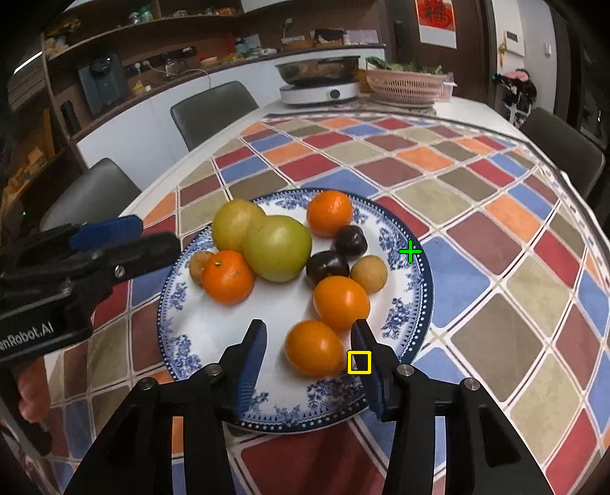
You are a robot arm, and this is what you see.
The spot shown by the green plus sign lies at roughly 16.4 centimeters from the camera.
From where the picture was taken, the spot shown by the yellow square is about 9.9 centimeters away.
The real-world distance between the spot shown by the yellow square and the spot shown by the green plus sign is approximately 9.9 centimeters.
